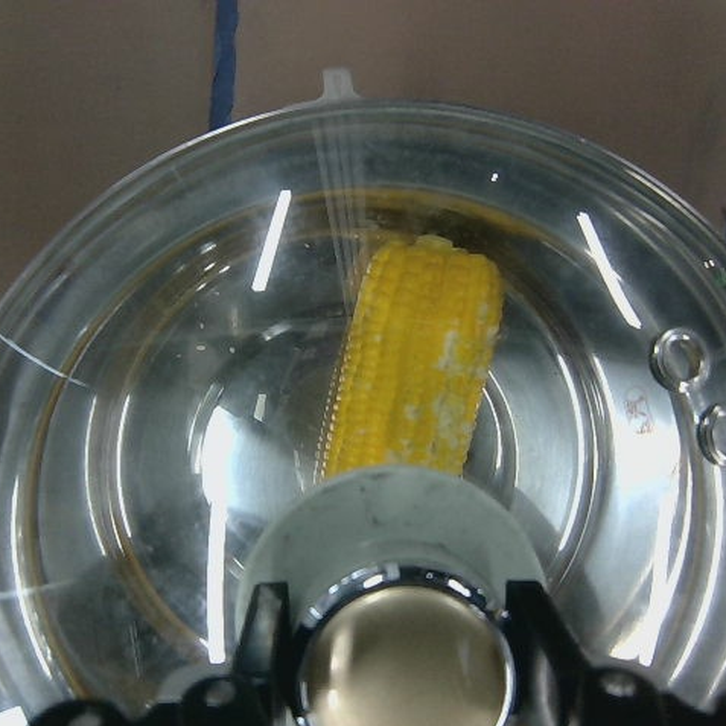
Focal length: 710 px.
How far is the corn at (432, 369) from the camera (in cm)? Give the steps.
True span: about 4.9 cm
Opposite edges: (344, 347), (483, 382)
Span in the image = sqrt((483 - 344)^2 + (382 - 347)^2) = 143 px
Distance = focal length * true span / span in the image = 710 * 4.9 / 143 = 24.3 cm
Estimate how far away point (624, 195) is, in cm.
19.0
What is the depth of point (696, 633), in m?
0.22
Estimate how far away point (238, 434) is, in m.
0.29
